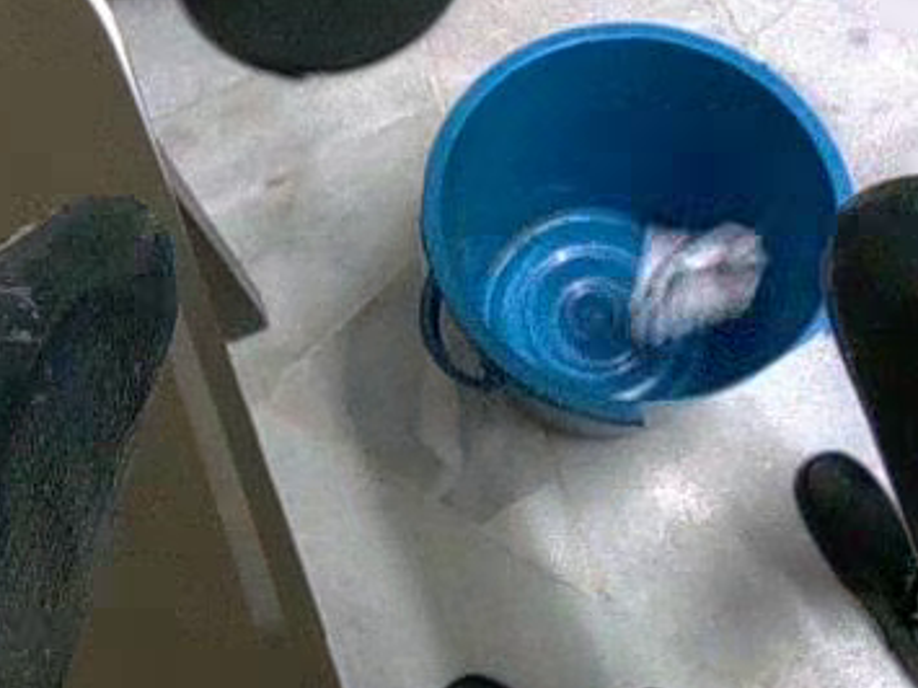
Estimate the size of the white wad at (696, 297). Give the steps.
Real span: about 7.3 cm
Opposite edges: (695, 235), (698, 333)
Apparent span = sqrt((698 - 695)^2 + (333 - 235)^2) = 98 px
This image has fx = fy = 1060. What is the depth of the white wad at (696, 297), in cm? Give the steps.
Depth = focal length * real span / apparent span = 1060 * 7.3 / 98 = 79.0 cm
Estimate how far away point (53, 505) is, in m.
0.074
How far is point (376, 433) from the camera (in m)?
0.837
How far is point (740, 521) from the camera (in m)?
0.797
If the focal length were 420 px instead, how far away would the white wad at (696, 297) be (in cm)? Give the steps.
Depth = focal length * real span / apparent span = 420 * 7.3 / 98 = 31.3 cm
